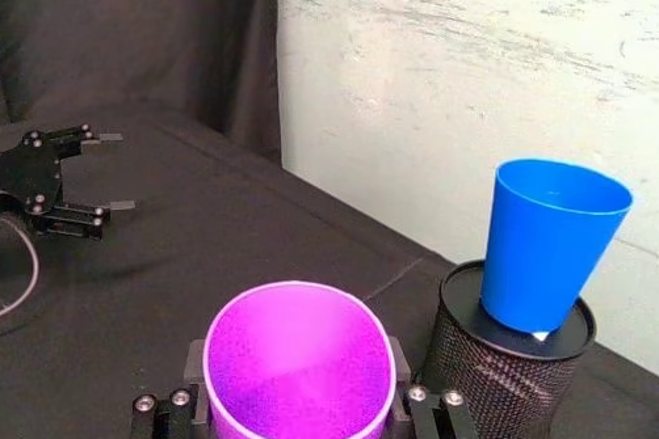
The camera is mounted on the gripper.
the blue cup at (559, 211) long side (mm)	93
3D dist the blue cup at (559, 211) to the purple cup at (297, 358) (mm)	151
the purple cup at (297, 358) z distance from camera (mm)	170
